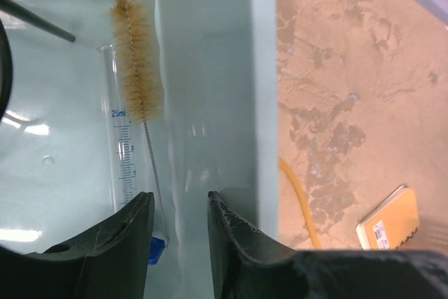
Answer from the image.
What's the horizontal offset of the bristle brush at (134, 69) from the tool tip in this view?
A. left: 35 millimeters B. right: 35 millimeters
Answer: A. left: 35 millimeters
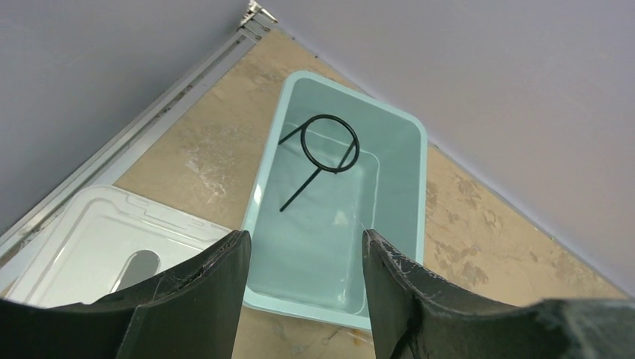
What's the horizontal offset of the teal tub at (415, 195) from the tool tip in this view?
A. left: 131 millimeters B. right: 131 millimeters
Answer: B. right: 131 millimeters
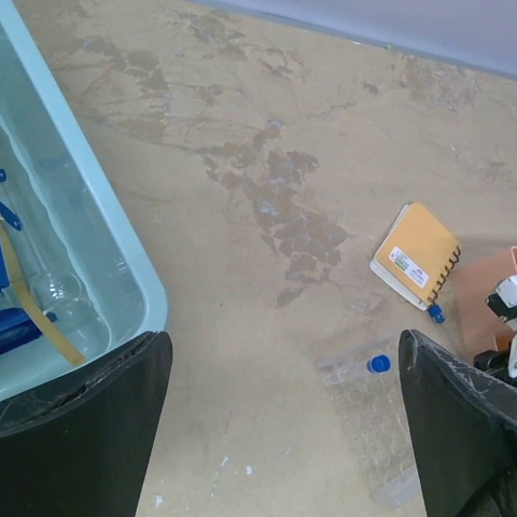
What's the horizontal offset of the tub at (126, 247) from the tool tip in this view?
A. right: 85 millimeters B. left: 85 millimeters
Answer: B. left: 85 millimeters
